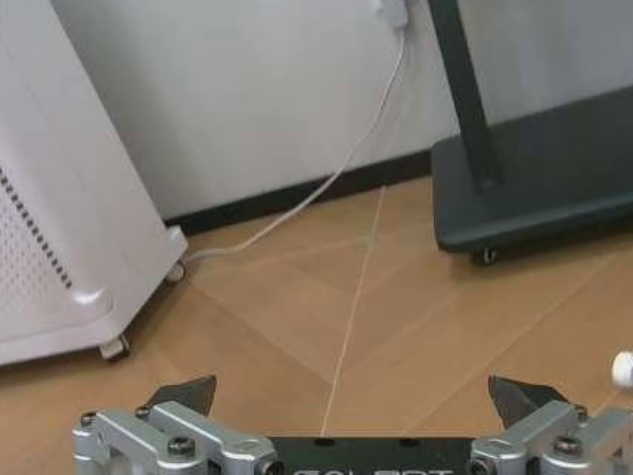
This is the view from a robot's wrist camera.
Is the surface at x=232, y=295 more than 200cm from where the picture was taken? No
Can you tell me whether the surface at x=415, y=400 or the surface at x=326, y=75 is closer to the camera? surface at x=415, y=400
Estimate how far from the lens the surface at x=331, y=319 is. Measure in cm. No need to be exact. 89
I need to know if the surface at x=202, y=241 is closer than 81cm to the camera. No
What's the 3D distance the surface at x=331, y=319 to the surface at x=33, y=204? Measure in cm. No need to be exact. 48
